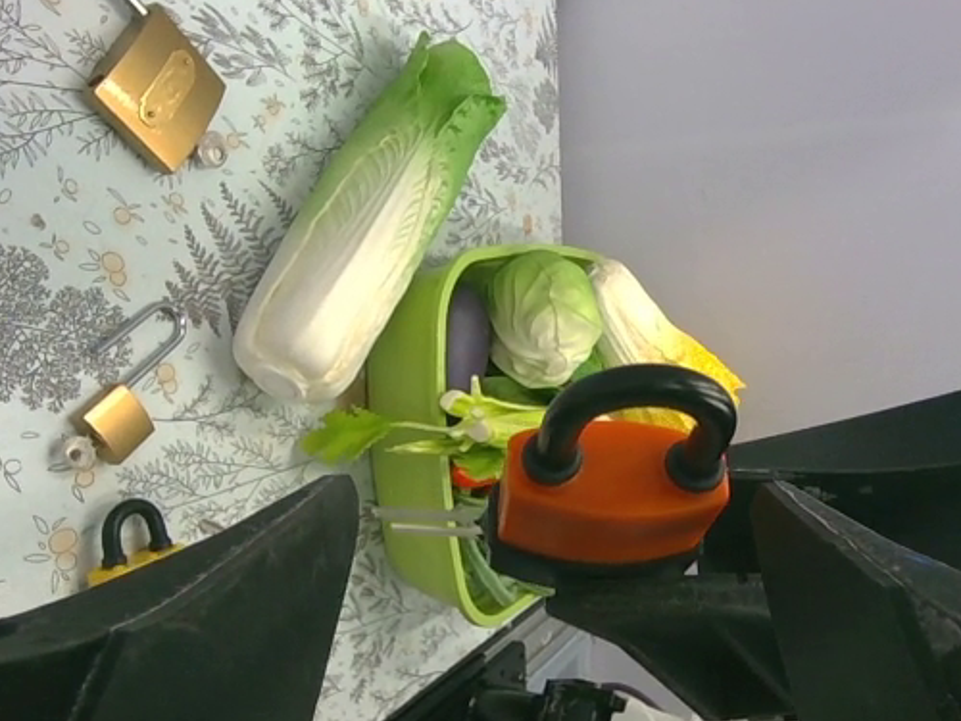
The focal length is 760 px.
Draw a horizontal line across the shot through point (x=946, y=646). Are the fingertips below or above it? The fingertips appear above point (x=946, y=646) in the shot.
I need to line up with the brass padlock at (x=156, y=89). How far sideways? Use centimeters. Approximately 19.6 centimeters left.
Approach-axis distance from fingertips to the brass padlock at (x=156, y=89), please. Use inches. 10.4 inches in the pointing direction.
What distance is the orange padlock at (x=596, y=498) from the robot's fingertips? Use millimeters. Distance is 15 millimeters.
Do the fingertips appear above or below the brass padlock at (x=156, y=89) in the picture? The fingertips appear below the brass padlock at (x=156, y=89) in the picture.
